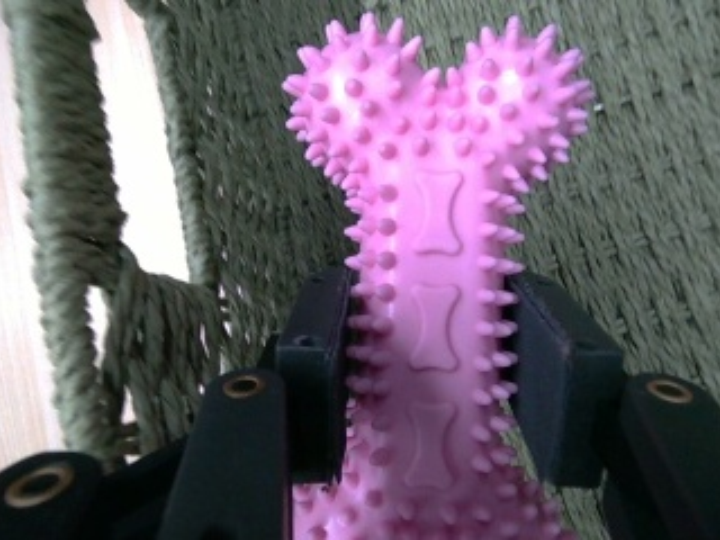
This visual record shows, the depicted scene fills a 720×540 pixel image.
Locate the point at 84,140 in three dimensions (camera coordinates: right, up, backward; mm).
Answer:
(-51, 24, -92)

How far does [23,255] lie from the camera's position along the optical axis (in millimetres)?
238

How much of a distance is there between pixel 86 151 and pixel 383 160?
5.6cm

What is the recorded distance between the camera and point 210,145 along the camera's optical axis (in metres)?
0.149

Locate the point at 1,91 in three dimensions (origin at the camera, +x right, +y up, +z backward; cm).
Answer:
(-18.2, 9.1, -25.4)

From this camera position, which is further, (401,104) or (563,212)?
(563,212)

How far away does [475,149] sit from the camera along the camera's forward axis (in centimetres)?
7.6

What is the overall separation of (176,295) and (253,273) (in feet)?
0.143

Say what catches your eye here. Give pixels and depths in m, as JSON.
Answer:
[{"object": "pink spiked bone toy", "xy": [435, 280], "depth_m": 0.075}]

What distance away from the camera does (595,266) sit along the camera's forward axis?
0.553 feet

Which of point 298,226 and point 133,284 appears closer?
point 133,284

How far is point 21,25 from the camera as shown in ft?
0.296

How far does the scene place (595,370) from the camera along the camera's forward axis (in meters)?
0.065

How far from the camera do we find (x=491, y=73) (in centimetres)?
7.7

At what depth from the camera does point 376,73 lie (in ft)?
0.260

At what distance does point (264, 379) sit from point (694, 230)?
0.161 meters

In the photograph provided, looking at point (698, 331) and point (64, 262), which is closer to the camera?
point (64, 262)
